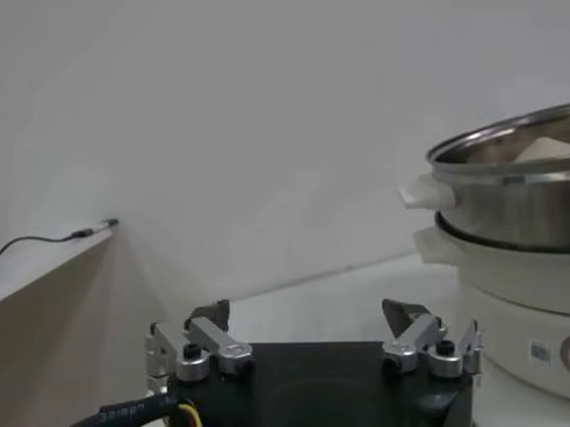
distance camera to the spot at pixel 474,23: 0.63 m
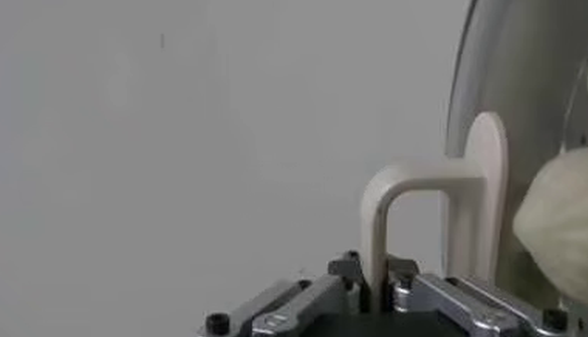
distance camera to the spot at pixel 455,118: 0.30 m
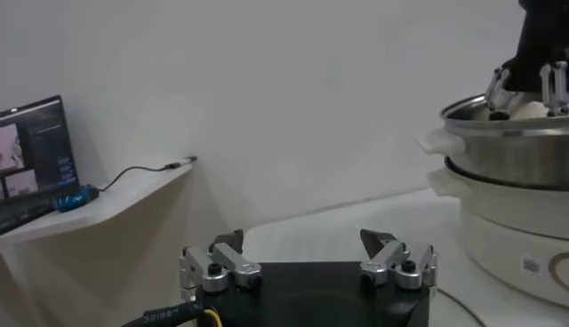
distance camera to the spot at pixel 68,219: 0.47 m
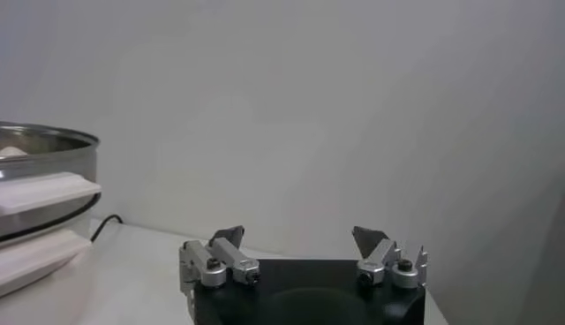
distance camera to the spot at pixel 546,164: 0.48 m
